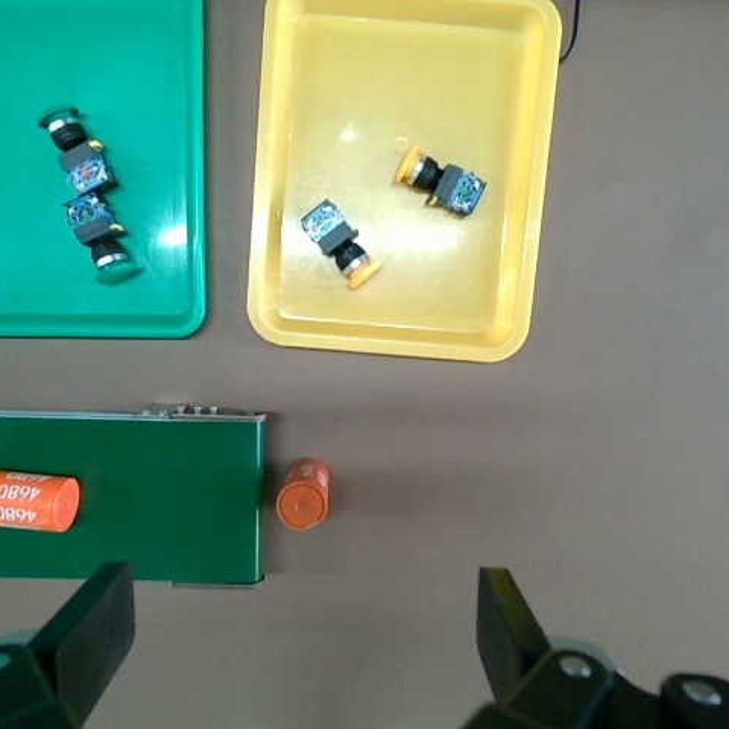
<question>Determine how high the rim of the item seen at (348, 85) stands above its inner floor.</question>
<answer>26 millimeters</answer>
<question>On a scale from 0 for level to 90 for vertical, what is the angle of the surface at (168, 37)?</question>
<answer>2°</answer>
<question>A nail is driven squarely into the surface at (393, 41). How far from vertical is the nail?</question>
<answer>1°</answer>
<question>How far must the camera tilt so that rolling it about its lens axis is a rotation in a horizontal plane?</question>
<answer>7°</answer>
